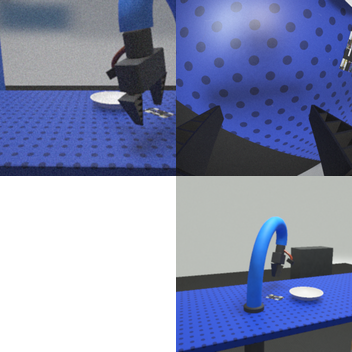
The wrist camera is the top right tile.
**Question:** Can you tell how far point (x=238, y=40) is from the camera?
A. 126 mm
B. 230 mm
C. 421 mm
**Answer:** A.

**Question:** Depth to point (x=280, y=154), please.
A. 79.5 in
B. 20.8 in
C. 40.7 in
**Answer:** A.

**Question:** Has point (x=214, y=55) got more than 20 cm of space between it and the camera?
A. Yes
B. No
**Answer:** B.

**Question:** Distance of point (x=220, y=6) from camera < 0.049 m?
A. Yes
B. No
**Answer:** B.

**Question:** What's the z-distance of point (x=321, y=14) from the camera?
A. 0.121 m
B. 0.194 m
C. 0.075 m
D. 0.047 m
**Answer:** A.

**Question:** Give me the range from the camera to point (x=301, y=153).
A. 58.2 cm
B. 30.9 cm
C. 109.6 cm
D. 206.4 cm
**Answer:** B.

